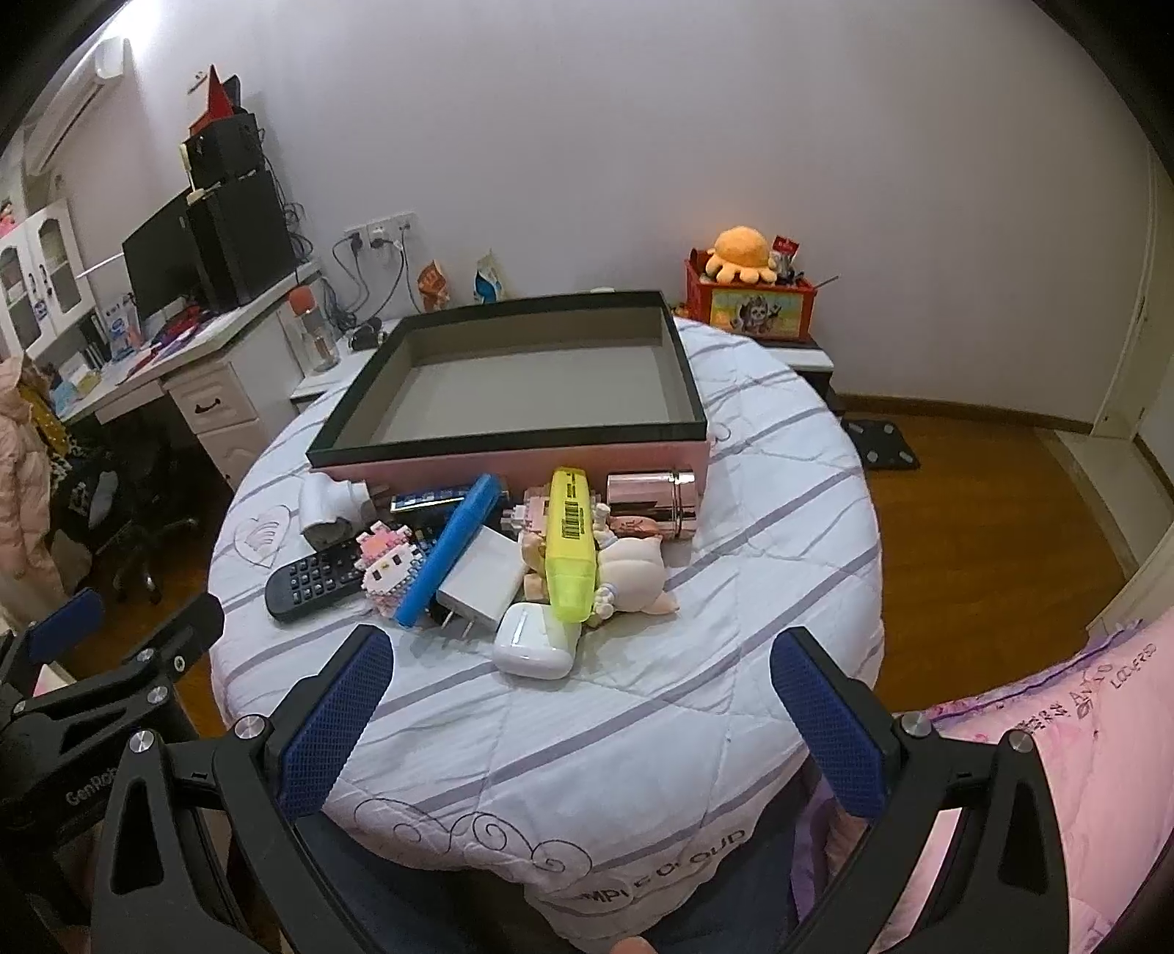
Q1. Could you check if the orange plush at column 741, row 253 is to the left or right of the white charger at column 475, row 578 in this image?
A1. Right

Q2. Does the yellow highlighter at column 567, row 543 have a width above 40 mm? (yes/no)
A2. No

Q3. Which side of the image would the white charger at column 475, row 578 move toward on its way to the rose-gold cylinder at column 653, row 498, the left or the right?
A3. Right

